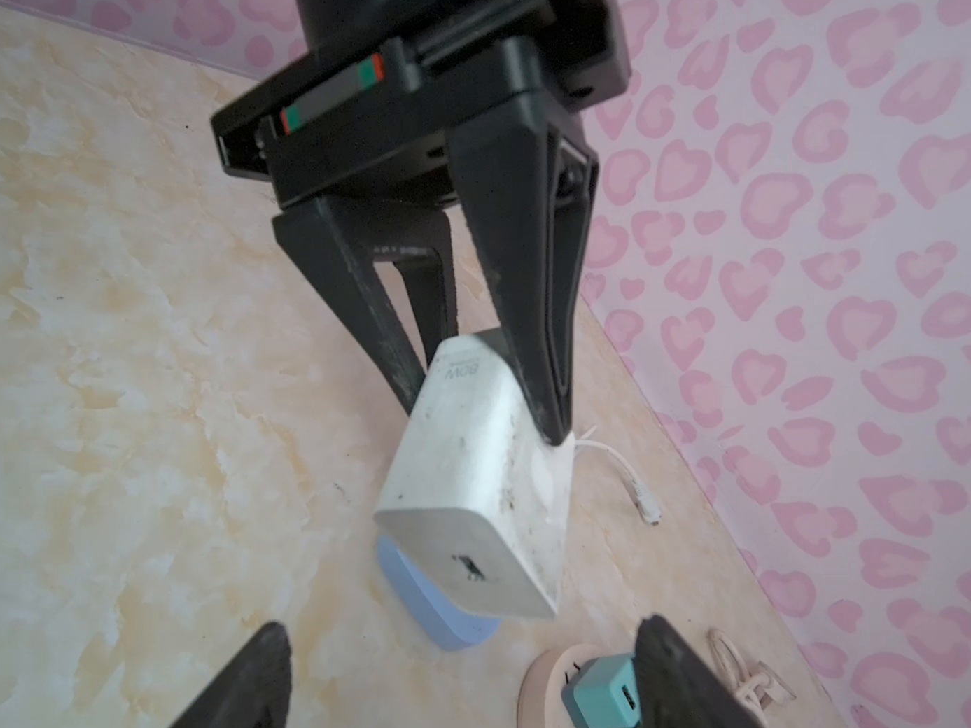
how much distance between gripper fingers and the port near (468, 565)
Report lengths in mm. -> About 20 millimeters from the port near (468, 565).
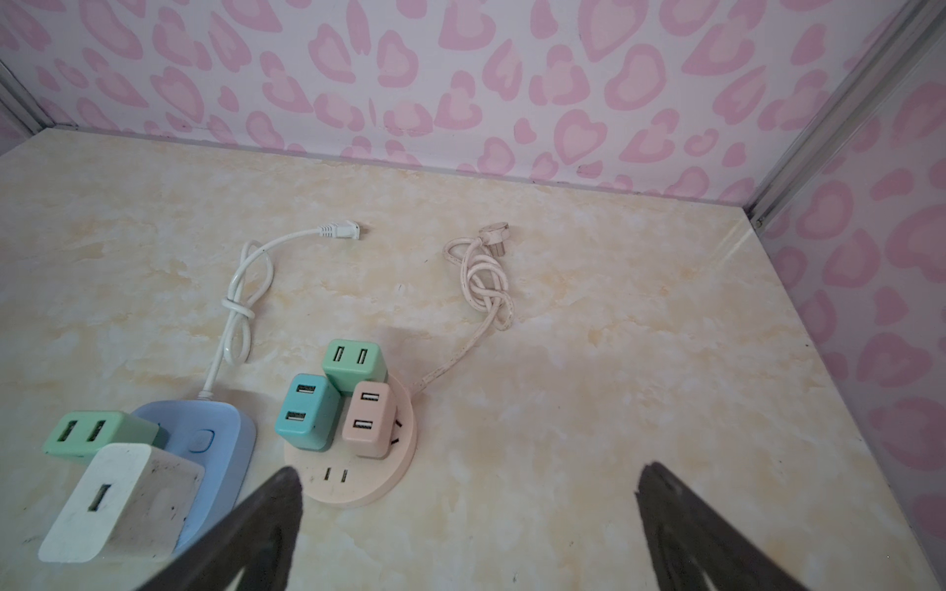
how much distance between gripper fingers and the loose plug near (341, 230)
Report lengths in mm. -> About 370 millimeters from the loose plug near (341, 230).
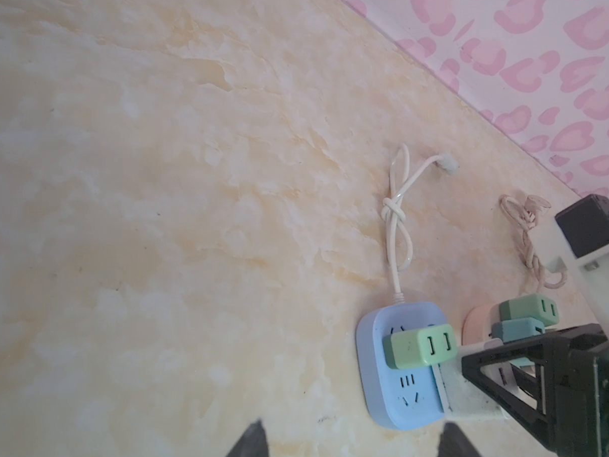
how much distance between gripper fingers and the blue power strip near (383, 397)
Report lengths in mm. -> About 188 millimeters from the blue power strip near (383, 397).
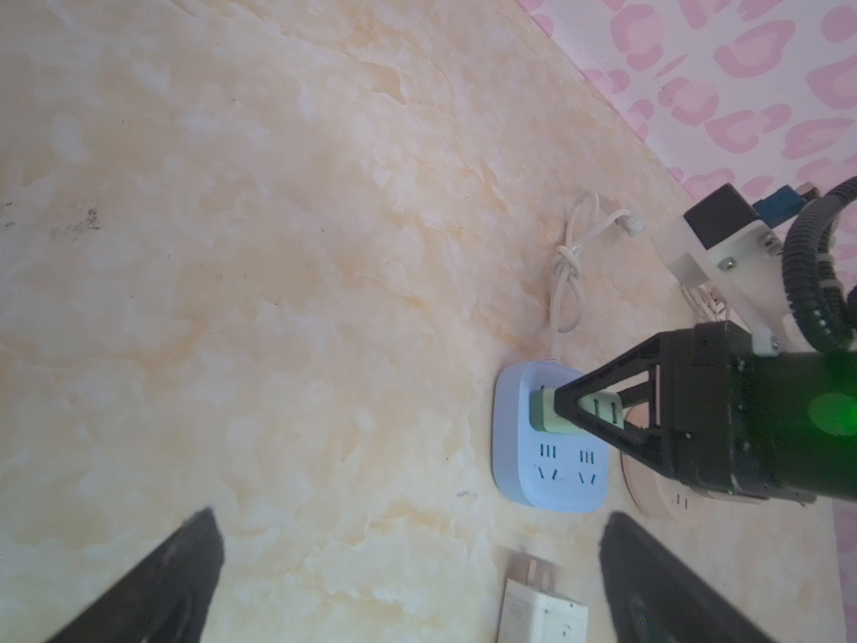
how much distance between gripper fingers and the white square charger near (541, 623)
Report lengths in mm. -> About 218 millimeters from the white square charger near (541, 623).
